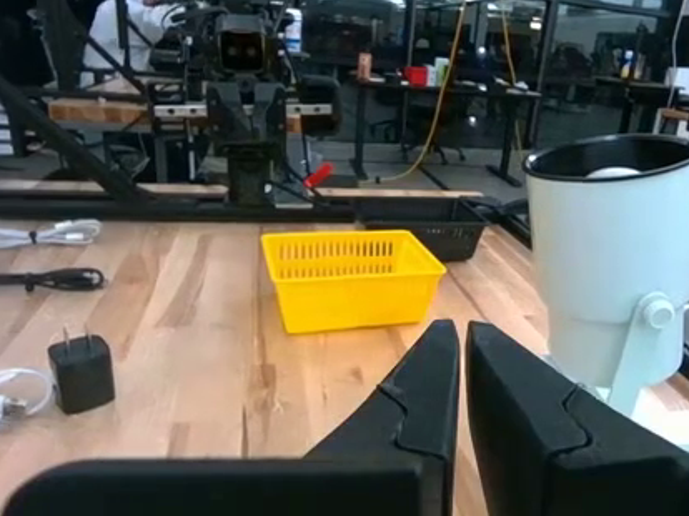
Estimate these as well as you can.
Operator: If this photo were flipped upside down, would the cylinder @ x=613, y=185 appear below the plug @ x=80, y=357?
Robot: yes
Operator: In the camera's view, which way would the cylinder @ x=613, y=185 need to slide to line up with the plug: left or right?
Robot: left
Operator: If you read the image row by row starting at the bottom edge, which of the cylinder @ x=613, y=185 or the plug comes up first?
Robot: the plug
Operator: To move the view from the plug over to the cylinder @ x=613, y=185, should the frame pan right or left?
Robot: right
